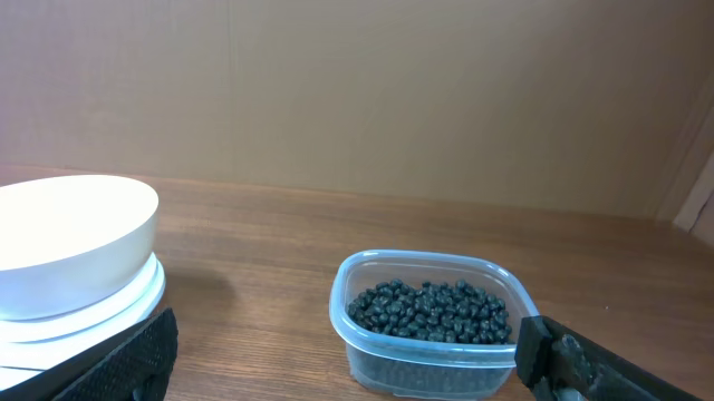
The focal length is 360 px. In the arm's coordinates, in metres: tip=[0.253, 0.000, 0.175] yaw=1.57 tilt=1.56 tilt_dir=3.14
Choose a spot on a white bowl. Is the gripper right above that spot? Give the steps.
White bowl: pixel (78, 218)
Going straight down, the gripper lands: below the picture
Error right in the picture ≈ -0.281 m
Error up in the picture ≈ 0.259 m
Picture right, in the arm's axes = (cos(yaw), sin(yaw)) = (cos(1.57), sin(1.57)) = (0.001, 1.000)
Picture up, in the arm's axes = (-sin(yaw), cos(yaw)) = (-1.000, 0.001)
Move = error right × picture right + error up × picture up = -0.281 × (0.001, 1.000) + 0.259 × (-1.000, 0.001) = (-0.259, -0.281) m
Target = tip + move = (0.253, 0.000) + (-0.259, -0.281) = (-0.006, -0.281) m
Length of the move = √((-0.259)² + (-0.281)²) = 0.382 m
Lined up (within 0.02 m)? 0.382 ≥ 0.02, so no
